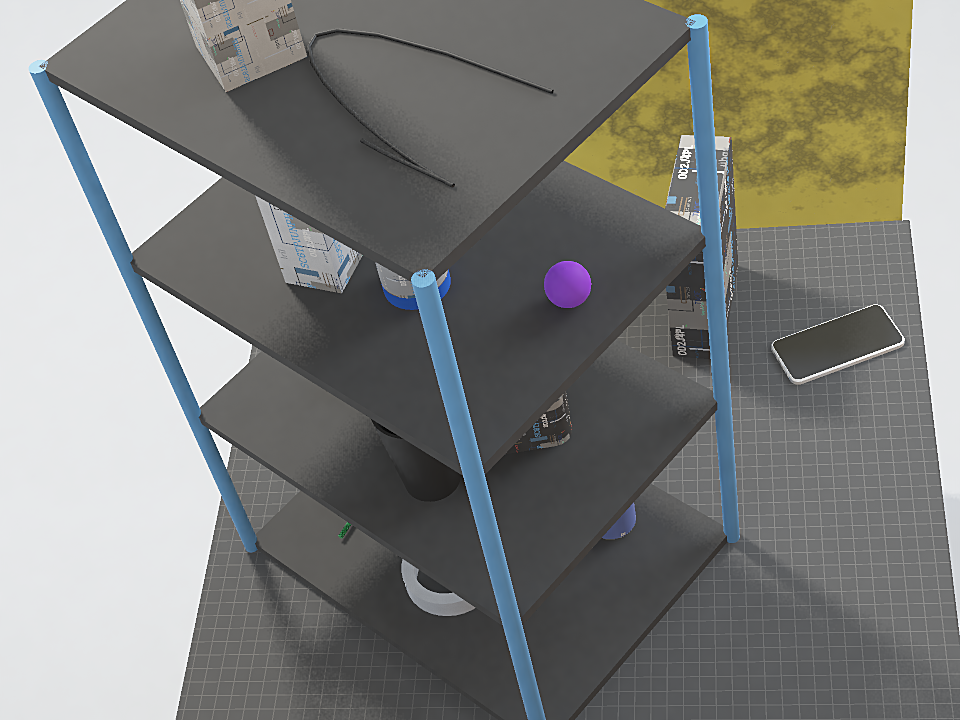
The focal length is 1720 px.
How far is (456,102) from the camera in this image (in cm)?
130.2

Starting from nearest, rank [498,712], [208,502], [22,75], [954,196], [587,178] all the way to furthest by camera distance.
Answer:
[587,178] < [498,712] < [208,502] < [954,196] < [22,75]

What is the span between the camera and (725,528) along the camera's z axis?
1.830 metres

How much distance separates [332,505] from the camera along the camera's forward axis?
165.4 centimetres

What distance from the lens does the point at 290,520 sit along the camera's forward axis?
193.9cm

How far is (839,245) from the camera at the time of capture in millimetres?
2097

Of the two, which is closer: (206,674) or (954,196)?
(206,674)

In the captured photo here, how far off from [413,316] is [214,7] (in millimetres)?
328

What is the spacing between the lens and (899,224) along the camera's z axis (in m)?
2.104

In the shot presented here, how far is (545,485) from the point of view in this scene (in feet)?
5.352

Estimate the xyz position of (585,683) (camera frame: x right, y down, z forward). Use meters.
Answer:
(0.107, 0.329, 1.750)

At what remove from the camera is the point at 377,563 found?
6.178 ft

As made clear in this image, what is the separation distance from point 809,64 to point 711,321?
687mm

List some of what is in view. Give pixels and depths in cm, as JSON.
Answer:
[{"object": "ball", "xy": [567, 284], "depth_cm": 143.1}]

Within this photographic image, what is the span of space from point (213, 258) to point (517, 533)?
0.377 m

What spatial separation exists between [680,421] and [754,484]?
0.270 metres

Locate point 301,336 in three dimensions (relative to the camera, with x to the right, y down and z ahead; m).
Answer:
(-0.154, -0.020, 1.486)

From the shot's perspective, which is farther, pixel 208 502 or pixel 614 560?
pixel 208 502
